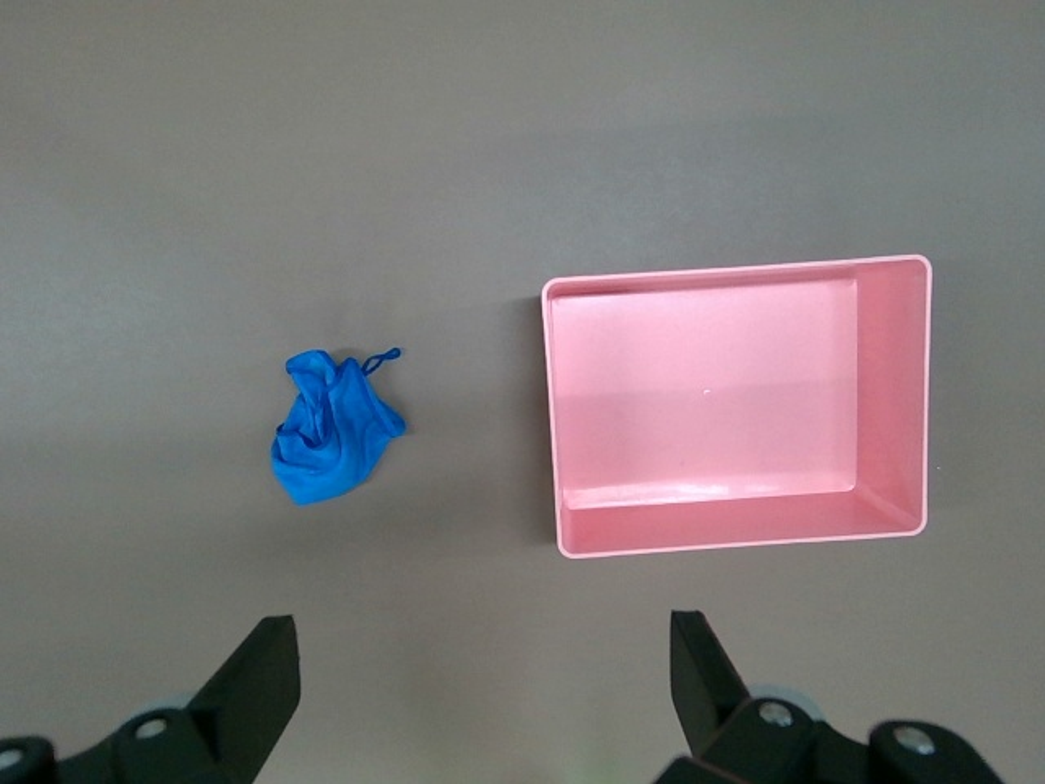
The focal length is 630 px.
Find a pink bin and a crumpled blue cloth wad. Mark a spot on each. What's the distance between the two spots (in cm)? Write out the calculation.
Pink bin: pixel (564, 409), depth ~ 62.1 cm
Crumpled blue cloth wad: pixel (335, 430), depth ~ 59.5 cm
Difference across the image ~ 21.8 cm
Depth difference = 62.1 - 59.5 = 2.6 cm
Distance = sqrt(difference across the image**2 + depth difference**2) = sqrt(21.8**2 + 2.6**2) = 22.0 cm
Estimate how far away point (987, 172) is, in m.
0.58
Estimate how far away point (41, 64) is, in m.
0.58
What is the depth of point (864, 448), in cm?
61.4
